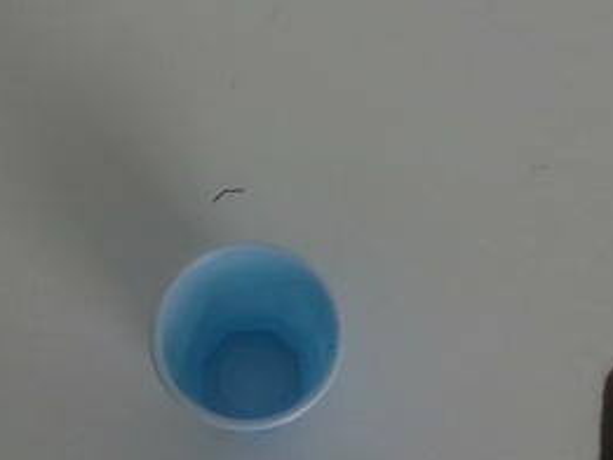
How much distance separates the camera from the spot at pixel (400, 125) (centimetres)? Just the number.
52.6

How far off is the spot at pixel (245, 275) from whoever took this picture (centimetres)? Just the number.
42.1

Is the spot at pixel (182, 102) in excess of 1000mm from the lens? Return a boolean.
false

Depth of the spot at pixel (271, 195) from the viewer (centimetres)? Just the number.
51.0

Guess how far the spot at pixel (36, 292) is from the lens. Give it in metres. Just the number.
0.492

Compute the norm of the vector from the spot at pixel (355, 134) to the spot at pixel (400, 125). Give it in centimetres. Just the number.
2.3

